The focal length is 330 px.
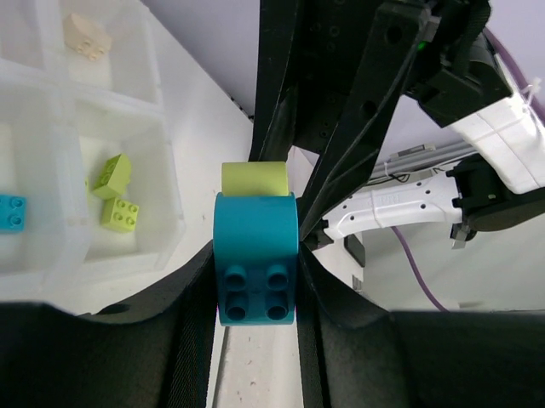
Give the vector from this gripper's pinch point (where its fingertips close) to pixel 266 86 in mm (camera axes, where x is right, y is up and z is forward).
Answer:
(4, 77, 15)

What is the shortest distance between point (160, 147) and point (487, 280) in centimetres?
192.5

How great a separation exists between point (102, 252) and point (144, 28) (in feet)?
0.885

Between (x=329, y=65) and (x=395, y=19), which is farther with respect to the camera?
(x=329, y=65)

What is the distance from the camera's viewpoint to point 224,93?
0.652m

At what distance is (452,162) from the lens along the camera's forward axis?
785mm

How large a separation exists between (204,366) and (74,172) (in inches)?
9.70

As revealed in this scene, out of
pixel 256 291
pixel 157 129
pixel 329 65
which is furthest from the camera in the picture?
pixel 157 129

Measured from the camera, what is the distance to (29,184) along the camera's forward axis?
30.4cm

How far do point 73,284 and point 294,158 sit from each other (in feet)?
1.954

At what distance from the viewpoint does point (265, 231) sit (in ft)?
0.396

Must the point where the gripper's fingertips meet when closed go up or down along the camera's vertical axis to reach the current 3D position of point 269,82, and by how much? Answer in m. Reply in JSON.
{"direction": "up", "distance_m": 0.078}

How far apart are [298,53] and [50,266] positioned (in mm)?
269

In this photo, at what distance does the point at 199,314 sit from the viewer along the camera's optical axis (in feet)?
0.318

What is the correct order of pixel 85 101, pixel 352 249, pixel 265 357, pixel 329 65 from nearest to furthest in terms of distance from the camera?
pixel 329 65 < pixel 85 101 < pixel 265 357 < pixel 352 249

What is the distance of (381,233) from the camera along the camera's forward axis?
1.418m

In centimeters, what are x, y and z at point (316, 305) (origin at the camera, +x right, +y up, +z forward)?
(1.1, -2.4, 8.0)

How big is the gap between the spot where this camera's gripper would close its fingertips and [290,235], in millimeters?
31

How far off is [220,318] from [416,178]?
2.687 ft

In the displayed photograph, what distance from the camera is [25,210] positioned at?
0.301 meters

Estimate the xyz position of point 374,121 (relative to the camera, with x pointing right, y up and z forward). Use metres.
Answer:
(0.049, 0.040, 0.158)

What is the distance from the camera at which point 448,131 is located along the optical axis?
0.767m

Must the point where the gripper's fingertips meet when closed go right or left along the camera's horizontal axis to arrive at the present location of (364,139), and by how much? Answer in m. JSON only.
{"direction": "right", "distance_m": 0.052}

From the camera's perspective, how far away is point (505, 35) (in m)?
0.549

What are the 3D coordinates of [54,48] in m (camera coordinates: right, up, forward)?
(-0.195, 0.142, 0.296)

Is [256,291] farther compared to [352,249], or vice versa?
[352,249]

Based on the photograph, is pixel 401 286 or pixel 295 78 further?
pixel 401 286
